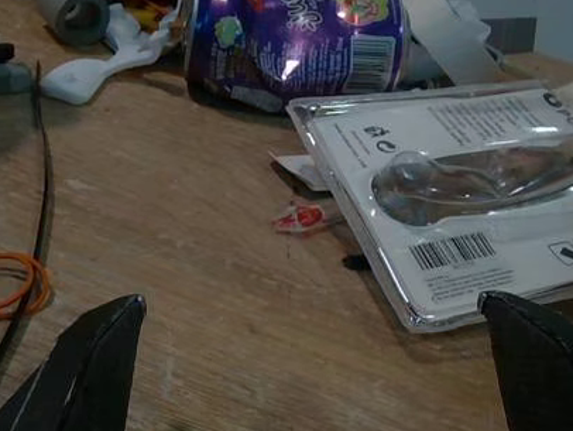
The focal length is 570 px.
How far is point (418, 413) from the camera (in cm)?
15.1
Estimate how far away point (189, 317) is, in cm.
16.6
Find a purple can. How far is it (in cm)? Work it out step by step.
Pixel: (278, 30)
Endpoints: (186, 31), (408, 40)
Size in the image = sqrt((408 - 186)^2 + (40 - 31)^2) = 222 px
Real size ≈ 10.3 cm
Depth = focal length * real size / size in the image = 570 * 10.3 / 222 = 26.4 cm
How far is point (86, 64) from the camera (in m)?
0.282
